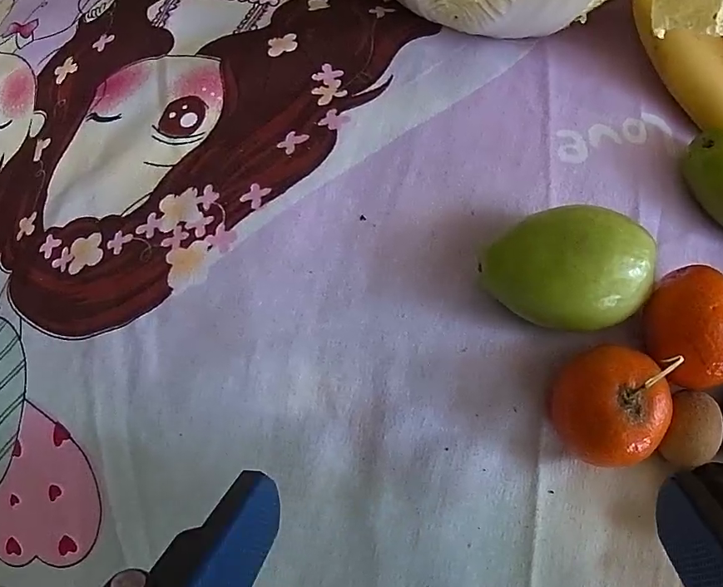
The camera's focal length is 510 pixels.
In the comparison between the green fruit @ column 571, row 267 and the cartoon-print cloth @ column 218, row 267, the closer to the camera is the green fruit.
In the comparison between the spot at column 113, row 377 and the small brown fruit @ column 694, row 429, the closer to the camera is the small brown fruit @ column 694, row 429.
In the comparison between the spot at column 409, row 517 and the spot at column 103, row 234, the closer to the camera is the spot at column 409, row 517.
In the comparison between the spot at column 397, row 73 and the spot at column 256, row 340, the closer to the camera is the spot at column 256, row 340.
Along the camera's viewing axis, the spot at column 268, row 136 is 18.6 cm out.
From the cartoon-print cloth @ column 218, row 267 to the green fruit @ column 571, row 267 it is 11.4 cm.
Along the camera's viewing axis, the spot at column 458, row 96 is 18.4 cm out.
